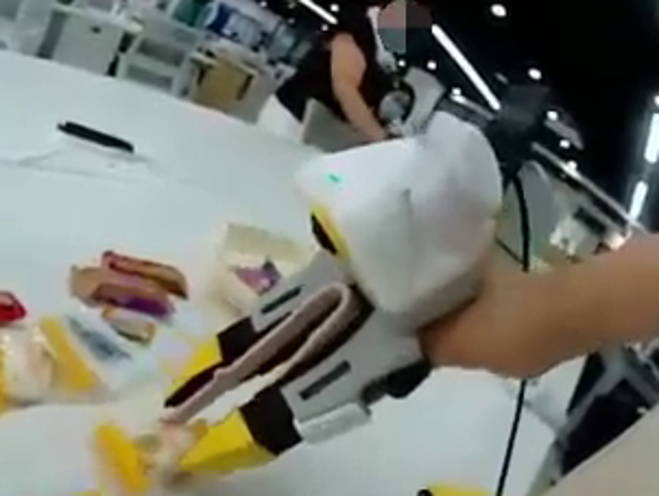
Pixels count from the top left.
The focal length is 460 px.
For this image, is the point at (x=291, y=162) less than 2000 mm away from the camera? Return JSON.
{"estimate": true}
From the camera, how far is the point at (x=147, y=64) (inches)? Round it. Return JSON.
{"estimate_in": 109}
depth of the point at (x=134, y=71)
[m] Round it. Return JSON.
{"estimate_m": 2.71}
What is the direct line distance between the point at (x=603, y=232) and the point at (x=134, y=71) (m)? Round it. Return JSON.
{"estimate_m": 5.23}
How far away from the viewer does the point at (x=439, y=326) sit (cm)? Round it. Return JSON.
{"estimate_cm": 21}
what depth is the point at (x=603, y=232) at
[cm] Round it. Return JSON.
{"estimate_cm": 497}
